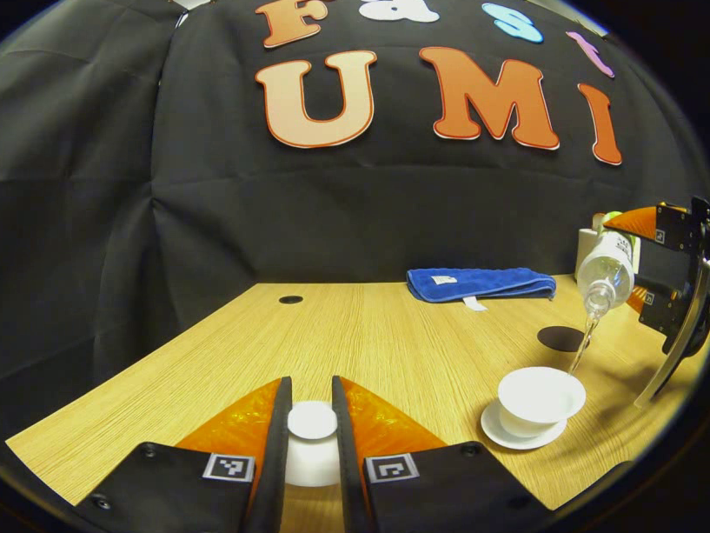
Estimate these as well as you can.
Operator: Looking at this photo, is pixel x=491, y=441 or pixel x=296, y=291 farther from where the picture was taken?
Robot: Pixel x=296, y=291 sits farther back.
Operator: depth from camera for pixel x=347, y=212
Roughly is fine.
Robot: I'd estimate 68 cm.
Operator: distance camera pixel x=434, y=345
Roughly is fine.
Robot: I'd estimate 40 cm.
Operator: Give me the range from the camera to pixel x=449, y=121. Roughly is fine.
Robot: Approximately 57 cm.
Operator: how far away is pixel x=383, y=81 from the camera in this shot
Roughly is fine.
Robot: It's about 55 cm away.
Operator: Give me the range from the camera to pixel x=522, y=298. Roughly is fine.
Robot: It's about 57 cm away.
